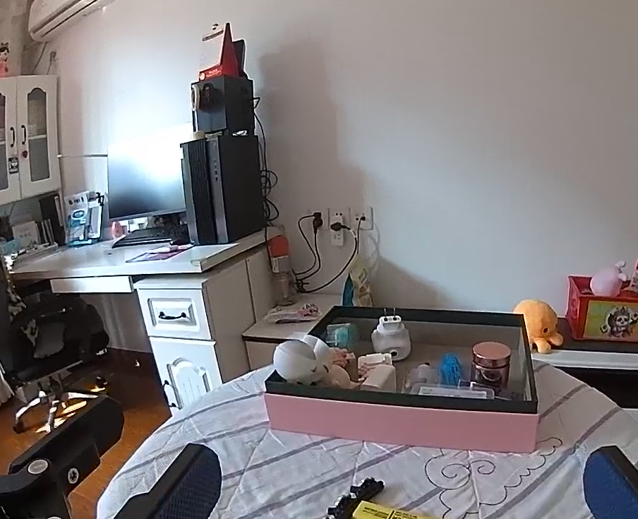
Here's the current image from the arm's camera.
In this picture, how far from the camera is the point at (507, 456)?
0.36 m
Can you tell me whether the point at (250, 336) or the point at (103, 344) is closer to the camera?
The point at (250, 336)
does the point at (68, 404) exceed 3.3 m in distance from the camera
No
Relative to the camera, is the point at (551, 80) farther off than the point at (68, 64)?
No
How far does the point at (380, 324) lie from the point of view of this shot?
0.59 m
